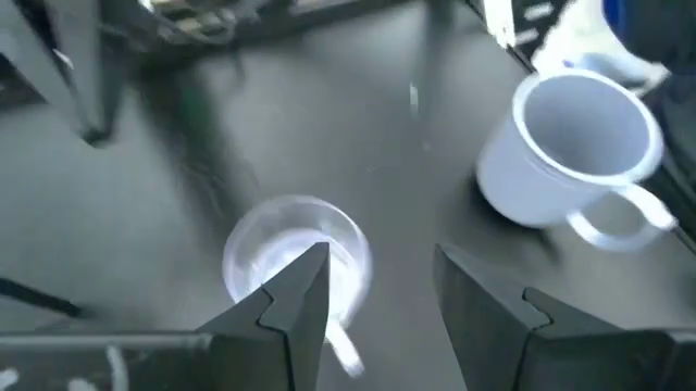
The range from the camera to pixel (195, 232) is 0.275 m.
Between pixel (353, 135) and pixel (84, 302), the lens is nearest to pixel (84, 302).
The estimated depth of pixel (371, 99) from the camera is 0.339 m.
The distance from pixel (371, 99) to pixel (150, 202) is 0.215 m.
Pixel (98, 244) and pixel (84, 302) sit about 0.043 m from each other.
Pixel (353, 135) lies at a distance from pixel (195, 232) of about 0.157 m.
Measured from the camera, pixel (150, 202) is 0.284 m away.
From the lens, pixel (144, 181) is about 0.292 m away.
